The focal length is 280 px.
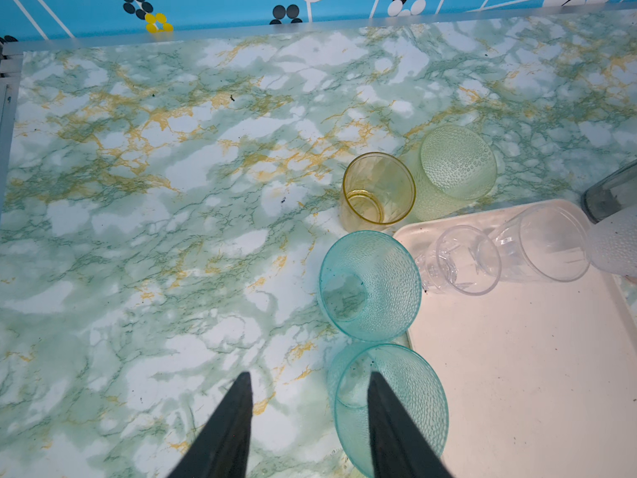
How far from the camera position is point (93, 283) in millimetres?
300

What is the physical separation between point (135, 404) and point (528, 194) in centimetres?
52.0

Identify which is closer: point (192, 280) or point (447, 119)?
point (192, 280)

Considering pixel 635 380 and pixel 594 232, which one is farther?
pixel 635 380

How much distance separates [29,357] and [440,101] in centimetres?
57.1

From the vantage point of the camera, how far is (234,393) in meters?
0.08

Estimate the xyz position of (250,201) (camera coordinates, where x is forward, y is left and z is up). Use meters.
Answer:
(0.342, 0.083, 0.044)

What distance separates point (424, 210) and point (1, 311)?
0.46 metres

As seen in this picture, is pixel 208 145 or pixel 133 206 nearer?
pixel 133 206

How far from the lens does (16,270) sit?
11.57 inches

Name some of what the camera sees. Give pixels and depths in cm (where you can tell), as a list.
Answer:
- pale green tumbler [456,162]: 27.3 cm
- amber tumbler [378,192]

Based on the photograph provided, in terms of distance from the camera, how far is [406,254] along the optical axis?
0.23 metres

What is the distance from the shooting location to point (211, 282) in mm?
314

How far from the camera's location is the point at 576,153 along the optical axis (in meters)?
0.41

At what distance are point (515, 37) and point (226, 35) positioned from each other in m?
0.47

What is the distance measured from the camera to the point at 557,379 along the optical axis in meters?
0.33

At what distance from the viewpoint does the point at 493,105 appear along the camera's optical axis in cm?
41.8

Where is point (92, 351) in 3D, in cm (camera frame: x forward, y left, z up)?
(28.5, 23.2, -10.7)
